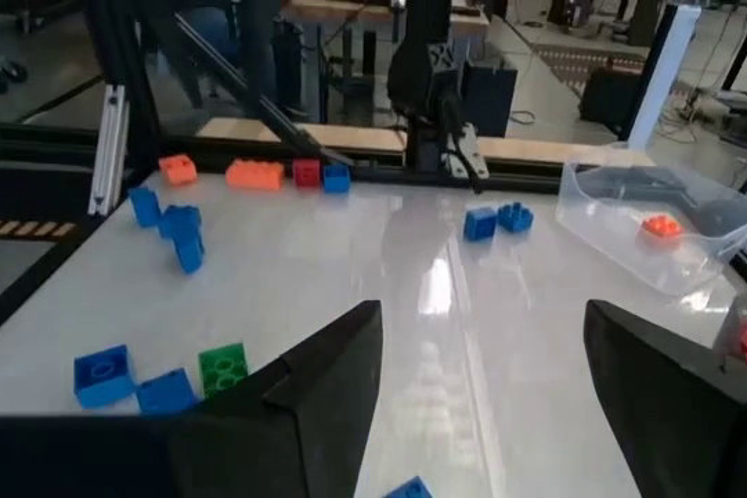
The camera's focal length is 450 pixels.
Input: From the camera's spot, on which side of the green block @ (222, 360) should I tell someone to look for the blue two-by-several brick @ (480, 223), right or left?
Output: right
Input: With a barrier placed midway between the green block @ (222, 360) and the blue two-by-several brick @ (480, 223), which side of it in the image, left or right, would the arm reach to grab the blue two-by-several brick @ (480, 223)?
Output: right
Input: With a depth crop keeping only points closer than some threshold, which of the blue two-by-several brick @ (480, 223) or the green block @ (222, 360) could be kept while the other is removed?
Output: the green block
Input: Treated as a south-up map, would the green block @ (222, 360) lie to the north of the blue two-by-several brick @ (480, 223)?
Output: yes
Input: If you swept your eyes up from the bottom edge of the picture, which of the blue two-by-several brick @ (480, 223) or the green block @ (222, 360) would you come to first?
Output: the green block
